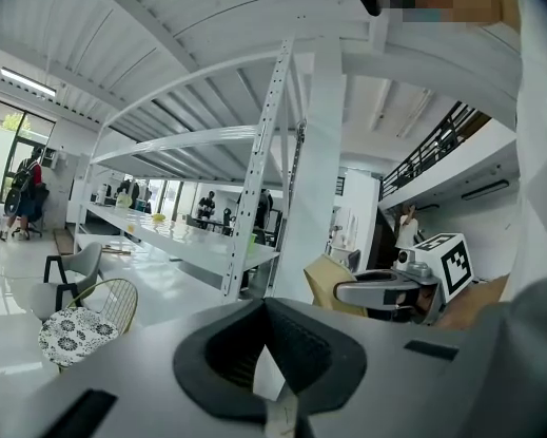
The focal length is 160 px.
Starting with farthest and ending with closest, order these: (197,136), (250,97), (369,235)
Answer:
(369,235) → (250,97) → (197,136)

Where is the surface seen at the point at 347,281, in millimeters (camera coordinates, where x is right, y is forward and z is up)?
(102, 201, -84)

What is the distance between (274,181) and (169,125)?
3.656 feet

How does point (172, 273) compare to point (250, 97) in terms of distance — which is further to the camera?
point (172, 273)

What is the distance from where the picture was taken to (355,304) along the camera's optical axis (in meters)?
0.17

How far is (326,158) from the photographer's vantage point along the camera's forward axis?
2.830ft

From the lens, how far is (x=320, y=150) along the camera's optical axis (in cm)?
87.6

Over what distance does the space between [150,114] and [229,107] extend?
2.357 feet

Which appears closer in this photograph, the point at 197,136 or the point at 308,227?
the point at 197,136

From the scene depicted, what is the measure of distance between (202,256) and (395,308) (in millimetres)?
484

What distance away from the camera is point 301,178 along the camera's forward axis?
88.8cm

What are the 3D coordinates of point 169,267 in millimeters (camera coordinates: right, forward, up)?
(-893, 1168, -419)

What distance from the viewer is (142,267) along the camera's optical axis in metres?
0.97

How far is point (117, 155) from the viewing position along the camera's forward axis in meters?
0.74

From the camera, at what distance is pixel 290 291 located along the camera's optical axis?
2.701 ft

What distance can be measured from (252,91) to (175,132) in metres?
0.96

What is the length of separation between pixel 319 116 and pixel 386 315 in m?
1.07

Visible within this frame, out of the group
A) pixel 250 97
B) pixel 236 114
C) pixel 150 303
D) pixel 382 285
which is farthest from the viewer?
pixel 236 114

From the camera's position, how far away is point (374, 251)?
8.397 ft

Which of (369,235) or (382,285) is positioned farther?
(369,235)

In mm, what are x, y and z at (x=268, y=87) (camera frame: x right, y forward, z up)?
(-16, 734, 726)

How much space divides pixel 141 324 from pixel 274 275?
2.449 feet

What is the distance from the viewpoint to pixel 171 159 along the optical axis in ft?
2.78
